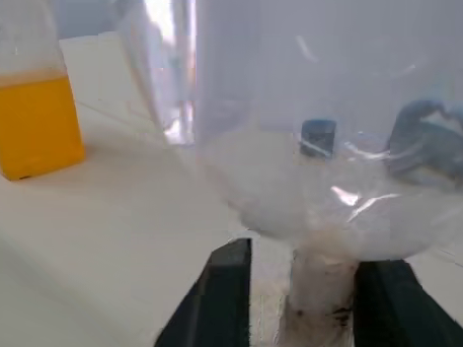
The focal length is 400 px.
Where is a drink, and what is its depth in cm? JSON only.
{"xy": [41, 147], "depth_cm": 25.9}
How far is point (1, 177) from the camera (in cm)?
26.7
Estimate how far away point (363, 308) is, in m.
0.077
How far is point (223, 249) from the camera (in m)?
0.082
